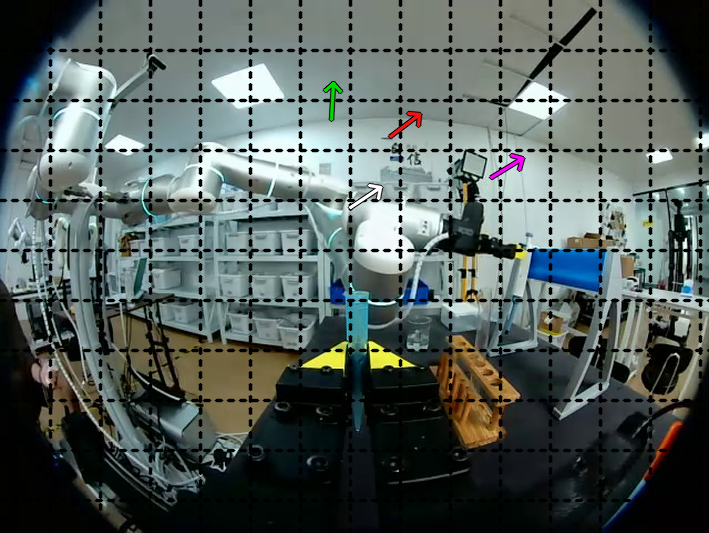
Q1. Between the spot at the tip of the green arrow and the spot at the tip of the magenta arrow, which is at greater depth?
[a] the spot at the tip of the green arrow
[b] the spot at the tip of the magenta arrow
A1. b

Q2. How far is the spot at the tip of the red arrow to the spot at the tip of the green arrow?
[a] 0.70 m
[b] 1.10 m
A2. b

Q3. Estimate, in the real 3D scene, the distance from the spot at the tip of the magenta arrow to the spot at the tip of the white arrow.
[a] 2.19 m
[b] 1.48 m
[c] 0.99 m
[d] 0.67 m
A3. a

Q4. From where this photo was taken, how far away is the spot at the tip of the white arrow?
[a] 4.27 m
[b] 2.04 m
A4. b

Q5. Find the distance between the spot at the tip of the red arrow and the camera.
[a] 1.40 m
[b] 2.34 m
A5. b

